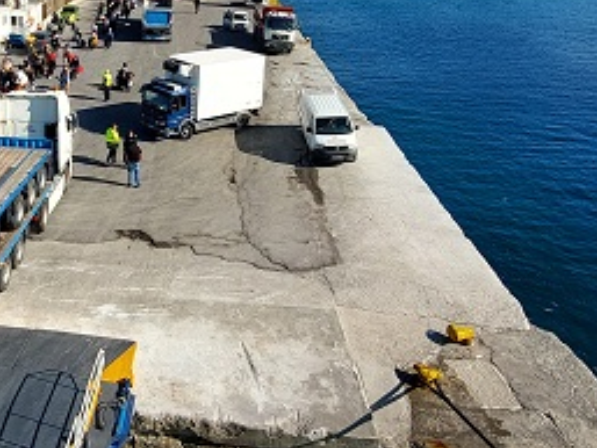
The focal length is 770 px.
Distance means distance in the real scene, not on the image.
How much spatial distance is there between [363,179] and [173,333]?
12040mm

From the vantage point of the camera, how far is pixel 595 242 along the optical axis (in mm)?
28733

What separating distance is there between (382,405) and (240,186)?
36.4ft

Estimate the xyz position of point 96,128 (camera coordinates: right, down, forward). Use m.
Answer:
(-8.11, -3.80, 29.73)

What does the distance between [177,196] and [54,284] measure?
6.94 metres

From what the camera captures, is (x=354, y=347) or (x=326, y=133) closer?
(x=354, y=347)

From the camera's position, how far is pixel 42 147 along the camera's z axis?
2065 cm

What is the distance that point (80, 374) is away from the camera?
13.3 m

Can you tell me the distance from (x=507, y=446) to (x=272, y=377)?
431 cm

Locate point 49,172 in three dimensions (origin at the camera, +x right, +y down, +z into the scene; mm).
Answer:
(-7147, -1431, 21148)

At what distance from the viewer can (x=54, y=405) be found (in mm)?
12468

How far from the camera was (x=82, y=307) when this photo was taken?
17205mm

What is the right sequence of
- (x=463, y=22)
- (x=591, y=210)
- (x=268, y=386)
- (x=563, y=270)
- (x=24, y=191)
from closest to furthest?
(x=268, y=386), (x=24, y=191), (x=563, y=270), (x=591, y=210), (x=463, y=22)

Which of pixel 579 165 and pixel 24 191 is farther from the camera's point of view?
pixel 579 165

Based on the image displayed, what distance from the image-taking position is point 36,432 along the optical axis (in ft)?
38.5

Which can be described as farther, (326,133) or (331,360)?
(326,133)

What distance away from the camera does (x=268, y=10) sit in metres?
49.3

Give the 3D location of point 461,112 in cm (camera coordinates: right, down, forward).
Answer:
(843, -625, 4463)

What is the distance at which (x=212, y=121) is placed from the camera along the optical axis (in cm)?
3151

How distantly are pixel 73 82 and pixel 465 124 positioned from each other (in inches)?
800

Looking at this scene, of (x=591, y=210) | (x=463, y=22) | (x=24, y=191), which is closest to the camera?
(x=24, y=191)

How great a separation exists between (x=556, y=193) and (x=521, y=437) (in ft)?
61.5

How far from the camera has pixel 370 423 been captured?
15516 millimetres
